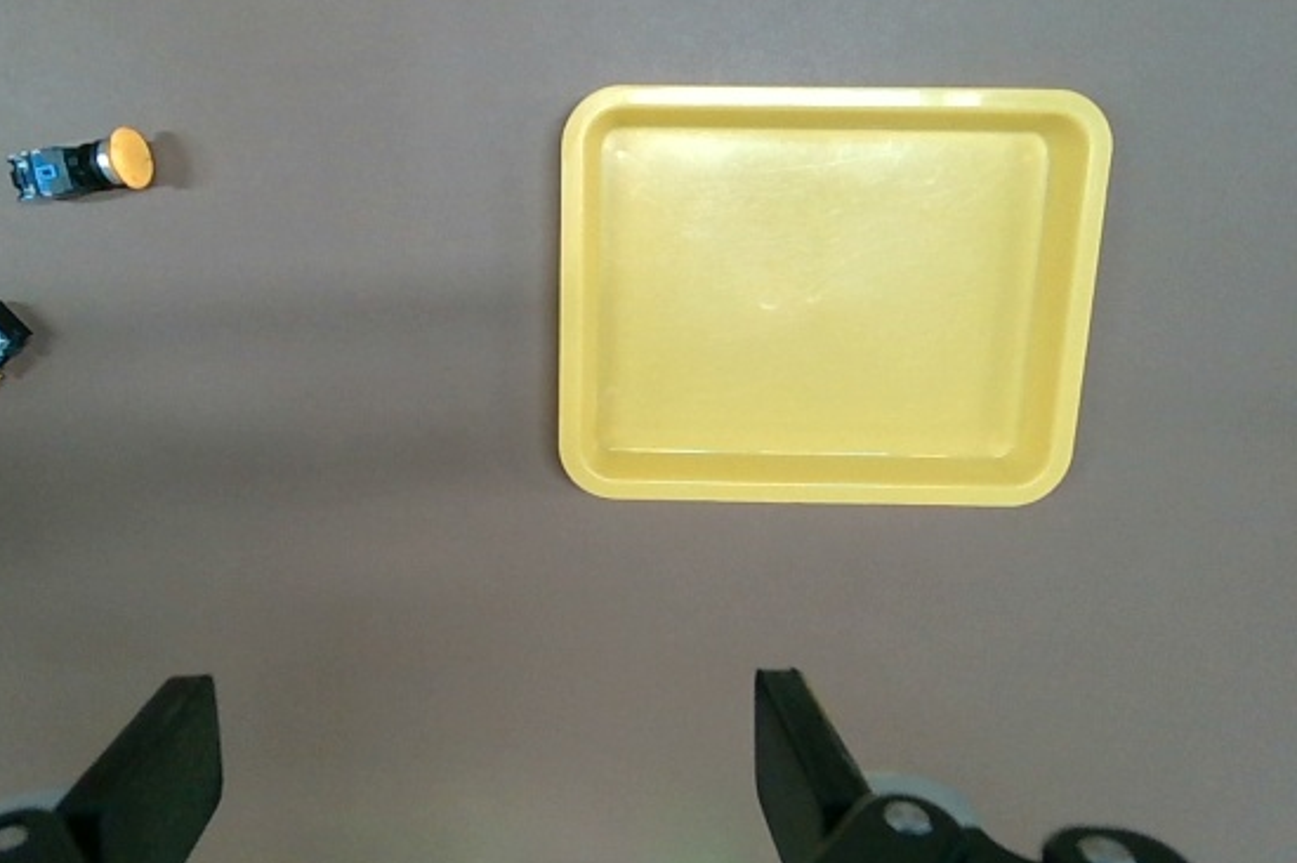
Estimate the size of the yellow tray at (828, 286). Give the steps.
Real size ≈ 33.3 cm
Opposite edges: (561, 291), (1089, 298)
Size in the image = √((1089 - 561)² + (298 - 291)²) = 528 px
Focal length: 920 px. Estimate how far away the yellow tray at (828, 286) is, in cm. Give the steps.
Depth = focal length × real size / size in the image = 920 × 33.3 / 528 = 58.0 cm
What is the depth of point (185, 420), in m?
0.635
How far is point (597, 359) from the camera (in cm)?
61.2
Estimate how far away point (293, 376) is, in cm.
62.5
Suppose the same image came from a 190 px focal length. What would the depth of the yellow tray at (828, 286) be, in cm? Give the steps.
Depth = focal length × real size / size in the image = 190 × 33.3 / 528 = 12.0 cm
